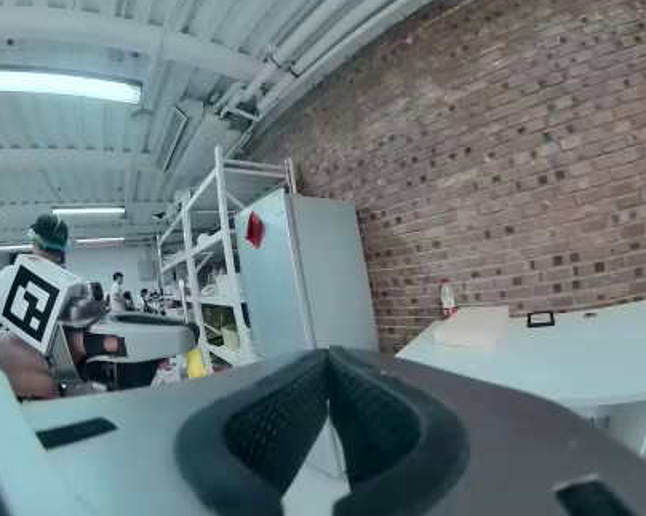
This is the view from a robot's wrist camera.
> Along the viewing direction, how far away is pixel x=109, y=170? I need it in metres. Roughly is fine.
Approx. 2.54 metres
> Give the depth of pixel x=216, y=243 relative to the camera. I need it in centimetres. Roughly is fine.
Approx. 164 centimetres
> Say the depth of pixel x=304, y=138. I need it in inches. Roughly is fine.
Approx. 71 inches
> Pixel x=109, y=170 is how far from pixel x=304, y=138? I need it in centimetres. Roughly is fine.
Approx. 287 centimetres
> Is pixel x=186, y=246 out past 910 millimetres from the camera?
Yes
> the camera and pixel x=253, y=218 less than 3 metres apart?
Yes
